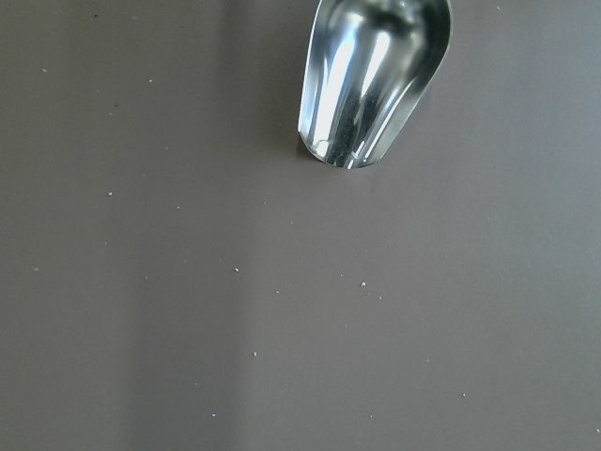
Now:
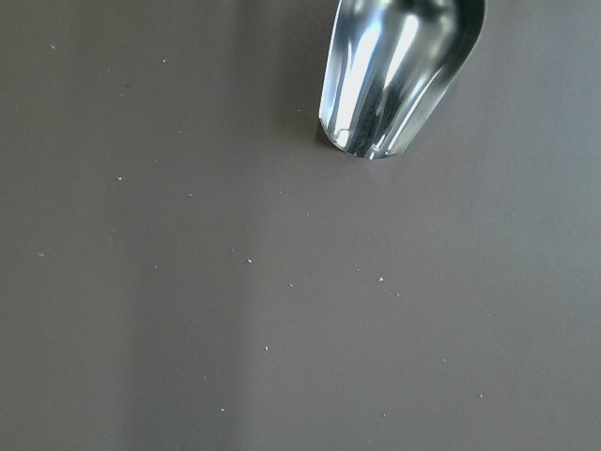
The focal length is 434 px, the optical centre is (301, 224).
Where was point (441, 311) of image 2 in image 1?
[423, 313]
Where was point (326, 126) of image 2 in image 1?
[305, 138]
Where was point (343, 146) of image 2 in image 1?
[322, 156]
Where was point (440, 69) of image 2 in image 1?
[412, 81]
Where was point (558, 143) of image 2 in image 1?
[529, 148]
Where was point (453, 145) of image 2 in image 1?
[428, 153]
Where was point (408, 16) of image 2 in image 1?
[380, 33]
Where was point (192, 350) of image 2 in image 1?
[183, 358]
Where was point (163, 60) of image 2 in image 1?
[150, 80]
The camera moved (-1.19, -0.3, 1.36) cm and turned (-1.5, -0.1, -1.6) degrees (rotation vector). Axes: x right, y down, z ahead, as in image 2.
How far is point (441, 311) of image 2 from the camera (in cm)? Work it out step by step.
Same point in image 1: (423, 313)
Lens distortion: small
With the camera's turn undone = (423, 313) rotated by (1.5, 0.1, 1.6) degrees = (421, 305)
Disparity in x = 421 - 441 = -20 px
Pixels from centre = 421 - 301 = 120 px
Depth = (focal length * move right - pixels from centre * move ahead) / disparity = (434 * (-1.19) - 120 * 1.36) / (-20) = (-516.46 - 163.2) / (-20) = -679.66 / (-20) = 34.0 cm
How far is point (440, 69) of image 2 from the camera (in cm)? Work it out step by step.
Same point in image 1: (412, 81)
Lens distortion: small
With the camera's turn undone = (412, 81) rotated by (1.5, 0.1, 1.6) degrees = (418, 71)
Disparity in x = 418 - 440 = -22 px
Pixels from centre = 418 - 301 = 117 px
Depth = (focal length * move right - pixels from centre * move ahead) / disparity = (434 * (-1.19) - 117 * 1.36) / (-22) = (-516.46 - 159.12) / (-22) = -675.58 / (-22) = 30.7 cm
